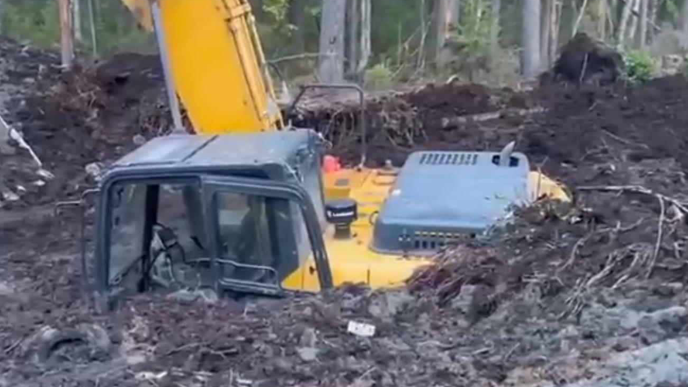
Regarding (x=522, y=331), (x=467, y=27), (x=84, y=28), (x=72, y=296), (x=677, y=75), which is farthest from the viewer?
(x=467, y=27)

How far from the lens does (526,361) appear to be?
18.1 ft

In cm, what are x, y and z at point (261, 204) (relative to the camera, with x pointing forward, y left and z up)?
(600, 40, -6)

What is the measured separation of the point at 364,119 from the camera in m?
10.2

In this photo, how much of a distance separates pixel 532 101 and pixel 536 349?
27.6 feet

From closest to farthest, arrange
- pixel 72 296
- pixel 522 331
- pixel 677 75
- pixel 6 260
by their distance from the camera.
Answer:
pixel 522 331 < pixel 72 296 < pixel 6 260 < pixel 677 75

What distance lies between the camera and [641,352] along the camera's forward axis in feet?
17.6

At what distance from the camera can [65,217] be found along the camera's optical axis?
992cm

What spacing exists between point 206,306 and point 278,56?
13400 millimetres

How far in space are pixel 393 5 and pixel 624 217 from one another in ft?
62.0

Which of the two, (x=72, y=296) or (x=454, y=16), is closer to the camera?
(x=72, y=296)

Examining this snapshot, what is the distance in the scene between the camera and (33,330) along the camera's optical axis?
21.7 feet

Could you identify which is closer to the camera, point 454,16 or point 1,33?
point 1,33

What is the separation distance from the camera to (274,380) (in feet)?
17.8

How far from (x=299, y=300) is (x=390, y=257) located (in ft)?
2.02

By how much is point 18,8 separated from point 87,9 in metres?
3.93

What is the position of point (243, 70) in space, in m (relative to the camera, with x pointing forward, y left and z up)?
(7.68, 0.63, 0.77)

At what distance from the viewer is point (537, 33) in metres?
19.8

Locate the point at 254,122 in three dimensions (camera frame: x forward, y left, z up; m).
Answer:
(7.78, 0.56, 0.45)

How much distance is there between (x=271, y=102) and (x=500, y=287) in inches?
94.1

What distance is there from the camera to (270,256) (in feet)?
19.8

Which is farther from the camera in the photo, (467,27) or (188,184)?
(467,27)

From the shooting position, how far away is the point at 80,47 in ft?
56.6
